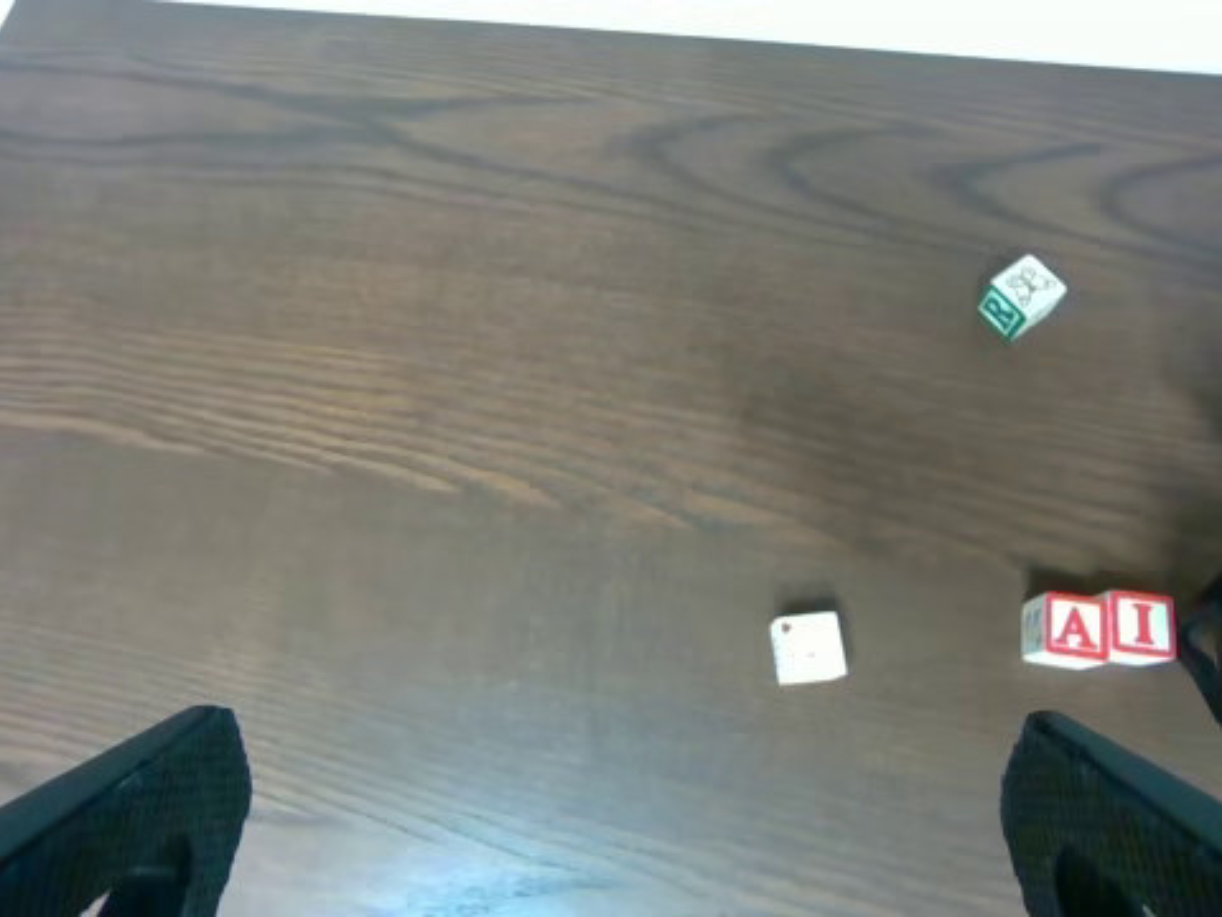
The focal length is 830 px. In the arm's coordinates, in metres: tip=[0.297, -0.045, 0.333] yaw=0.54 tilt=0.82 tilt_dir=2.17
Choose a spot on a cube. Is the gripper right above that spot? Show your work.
Cube: pixel (1027, 291)
Where the gripper would land: (652, 767)
Gap right in the image ≈ 0.209 m
Gap up in the image ≈ 0.248 m
Image right, in the arm's axes = (cos(yaw), sin(yaw)) = (cos(0.54), sin(0.54)) = (0.858, 0.514)
Image up, in the arm's axes = (-sin(yaw), cos(yaw)) = (-0.514, 0.858)
Move = gap right * image right + gap up * image up = 0.209 * (0.858, 0.514) + 0.248 * (-0.514, 0.858) = (0.052, 0.320) m
New position = tip + move = (0.297, -0.045) + (0.052, 0.320) = (0.349, 0.275) m
Distance to move = sqrt(0.052^2 + 0.320^2) = 0.324 m
Lined up (within 0.02 m)? 0.324 >= 0.02, so no
